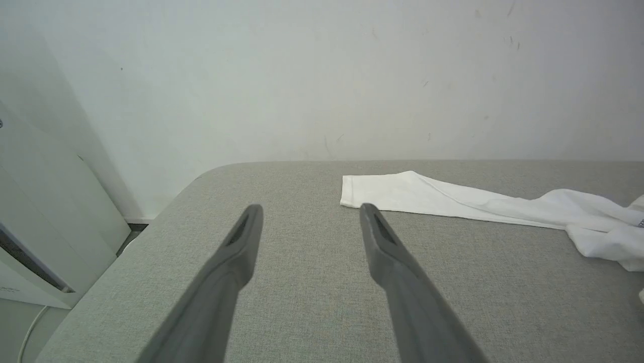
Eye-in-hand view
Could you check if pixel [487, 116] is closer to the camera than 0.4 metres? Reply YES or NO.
NO
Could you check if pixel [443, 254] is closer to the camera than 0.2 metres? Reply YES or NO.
NO
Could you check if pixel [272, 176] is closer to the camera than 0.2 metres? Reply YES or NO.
NO
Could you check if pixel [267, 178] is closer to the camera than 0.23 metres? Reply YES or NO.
NO
